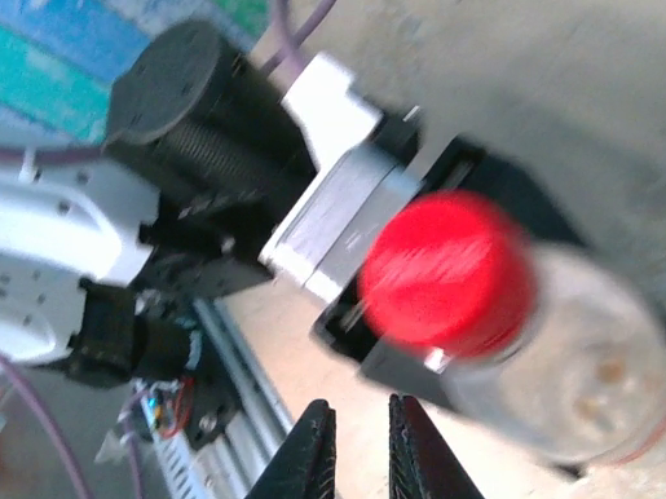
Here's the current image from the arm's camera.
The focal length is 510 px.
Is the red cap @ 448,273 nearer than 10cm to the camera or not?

yes

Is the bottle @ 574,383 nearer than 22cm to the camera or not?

yes

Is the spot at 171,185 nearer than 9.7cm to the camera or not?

no

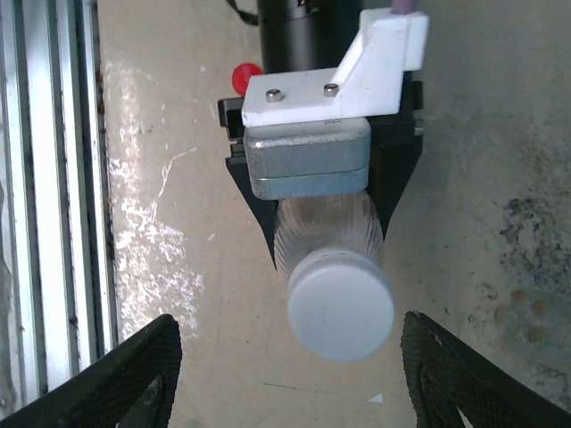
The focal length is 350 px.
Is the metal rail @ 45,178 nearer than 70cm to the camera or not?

yes

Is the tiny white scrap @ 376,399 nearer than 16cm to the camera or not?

no

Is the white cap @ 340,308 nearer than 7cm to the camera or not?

no

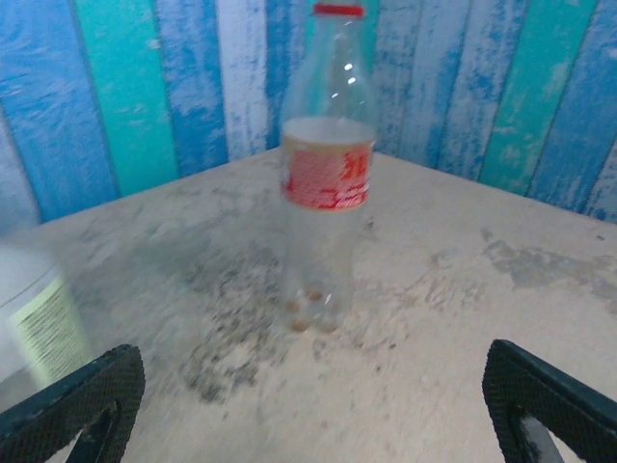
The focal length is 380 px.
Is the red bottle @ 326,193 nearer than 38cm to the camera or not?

yes

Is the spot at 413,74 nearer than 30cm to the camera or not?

no

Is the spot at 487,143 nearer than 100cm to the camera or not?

yes

